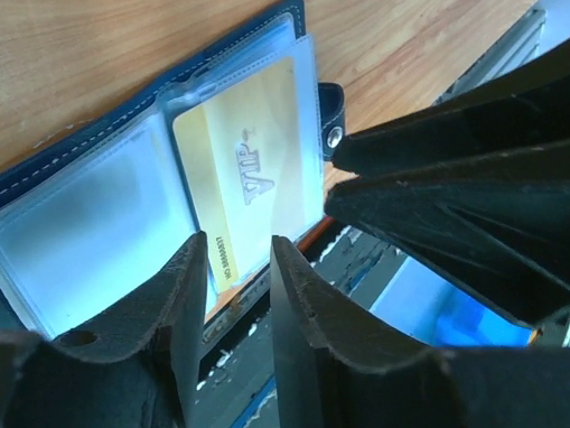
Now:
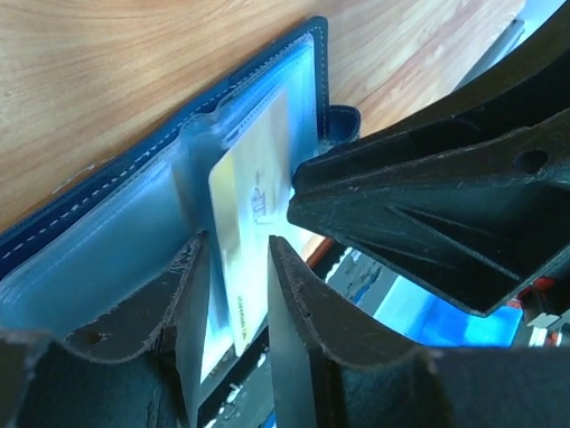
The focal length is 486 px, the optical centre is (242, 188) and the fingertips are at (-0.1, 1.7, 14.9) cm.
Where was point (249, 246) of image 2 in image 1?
[233, 197]
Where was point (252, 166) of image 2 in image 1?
[227, 134]
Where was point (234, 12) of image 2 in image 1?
out of view
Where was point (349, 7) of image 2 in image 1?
out of view
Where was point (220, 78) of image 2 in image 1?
[195, 52]
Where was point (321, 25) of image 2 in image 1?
[297, 4]
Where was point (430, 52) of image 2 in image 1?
[430, 37]
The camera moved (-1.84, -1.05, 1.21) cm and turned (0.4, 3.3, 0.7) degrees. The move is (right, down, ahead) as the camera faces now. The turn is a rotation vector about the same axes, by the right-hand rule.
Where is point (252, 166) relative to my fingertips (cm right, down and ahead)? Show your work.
Match in image 1: (227, 134)
Lens distortion: small
With the camera's turn undone = (227, 134) rotated by (-0.4, -3.3, -0.7) degrees = (198, 138)
Disparity in x = 198 - 252 = -54 px
Pixels from centre = 198 - 242 = -44 px
Depth = (focal length * move right - pixels from centre * move ahead) / disparity = (486 * (-1.84) - (-44) * 1.21) / (-54) = (-894.24 - (-53.24)) / (-54) = -841 / (-54) = 15.6 cm
Right of the camera = (x - centre x) * depth / focal length = (252 - 242) * 15.6 / 486 = 0.3 cm
Down from the camera = (y - centre y) * depth / focal length = (166 - 188) * 15.6 / 486 = -0.7 cm
From the fingertips = (right, down, depth) - fingertips = (0.3, -0.7, 15.6) - (-0.1, 1.7, 14.9) = (0.4, -2.4, 0.7) cm
Between the fingers? no
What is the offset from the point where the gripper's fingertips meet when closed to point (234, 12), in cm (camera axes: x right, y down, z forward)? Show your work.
Match in image 1: out of view, so can't triangulate
Depth by eye ≈ 14.6 cm
Right of the camera = (x - centre x) * depth / focal length = (234 - 242) * 14.6 / 486 = -0.2 cm
Down from the camera = (y - centre y) * depth / focal length = (12 - 188) * 14.6 / 486 = -5.3 cm
From the fingertips = (right, down, depth) - fingertips = (-0.2, -5.3, 14.6) - (-0.1, 1.7, 14.9) = (-0.1, -7.0, -0.3) cm
Between the fingers? no
